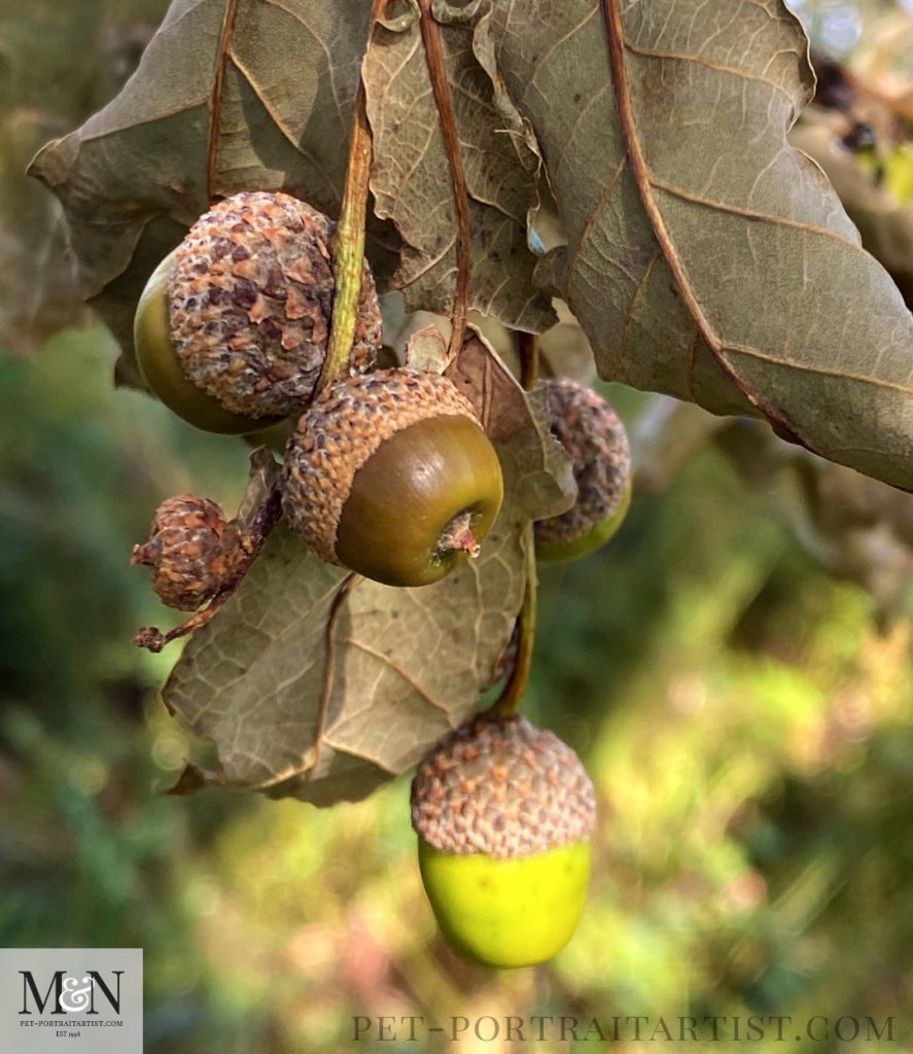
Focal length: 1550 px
check: width of the cluster of acorns at (x=387, y=530) < 3.6 in?
Answer:
yes
Please tell me how long the cluster of acorns at (x=387, y=530) is. (Unit: inches)
Answer:
Roughly 3 in.
Give the depth of the curled dry leaf at (x=363, y=640) relative to the camera. (Unit: inches)
Answer:
Maybe 6 in.
